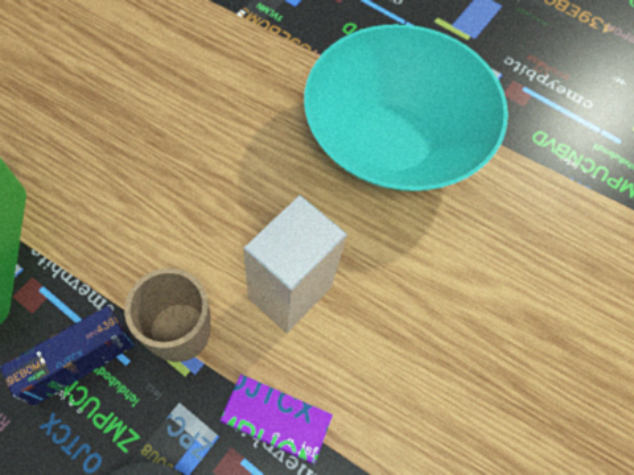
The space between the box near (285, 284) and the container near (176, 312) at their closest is 23 mm.
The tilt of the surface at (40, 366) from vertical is 90°.
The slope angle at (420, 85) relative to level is 43°.
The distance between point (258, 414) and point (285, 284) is 84 mm.
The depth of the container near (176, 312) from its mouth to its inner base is 44 mm.
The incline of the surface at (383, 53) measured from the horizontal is 51°.
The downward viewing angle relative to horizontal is 65°.
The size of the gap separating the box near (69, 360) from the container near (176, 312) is 6 mm.
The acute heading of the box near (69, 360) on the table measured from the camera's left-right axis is 35°.
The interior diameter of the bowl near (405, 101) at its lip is 117 mm.
